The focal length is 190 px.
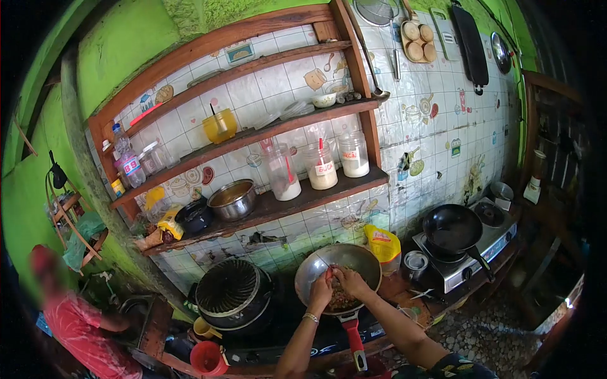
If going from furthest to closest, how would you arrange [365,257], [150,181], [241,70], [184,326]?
1. [184,326]
2. [365,257]
3. [150,181]
4. [241,70]

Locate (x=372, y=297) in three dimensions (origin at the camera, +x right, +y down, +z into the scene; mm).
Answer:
(186, 256, 413)

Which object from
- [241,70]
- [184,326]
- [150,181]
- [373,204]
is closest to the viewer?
[241,70]

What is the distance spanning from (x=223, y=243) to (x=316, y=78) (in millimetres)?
760

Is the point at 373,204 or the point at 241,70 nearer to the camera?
the point at 241,70

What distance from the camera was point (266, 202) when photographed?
65.3cm

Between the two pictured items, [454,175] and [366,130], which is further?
[454,175]

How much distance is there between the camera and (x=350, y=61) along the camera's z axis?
1.669ft

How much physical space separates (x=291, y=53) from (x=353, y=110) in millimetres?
245

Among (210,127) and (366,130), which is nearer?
(210,127)

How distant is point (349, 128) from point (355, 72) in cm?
20.7

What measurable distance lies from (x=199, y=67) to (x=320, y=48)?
39.4 cm

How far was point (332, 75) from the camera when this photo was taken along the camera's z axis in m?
0.558

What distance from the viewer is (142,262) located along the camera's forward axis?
599 millimetres

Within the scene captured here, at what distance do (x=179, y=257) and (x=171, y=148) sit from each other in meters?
0.564

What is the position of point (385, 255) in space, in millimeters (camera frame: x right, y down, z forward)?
(400, 276, 795)

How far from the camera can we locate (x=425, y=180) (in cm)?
80.2

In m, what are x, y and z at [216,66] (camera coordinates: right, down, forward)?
(-0.265, -0.419, 0.487)

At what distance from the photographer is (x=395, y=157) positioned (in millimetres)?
730

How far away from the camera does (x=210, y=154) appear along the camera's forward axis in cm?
47.3

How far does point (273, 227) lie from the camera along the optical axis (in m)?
0.799

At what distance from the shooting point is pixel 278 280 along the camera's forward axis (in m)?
0.651

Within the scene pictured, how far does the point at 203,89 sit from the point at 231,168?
0.980ft
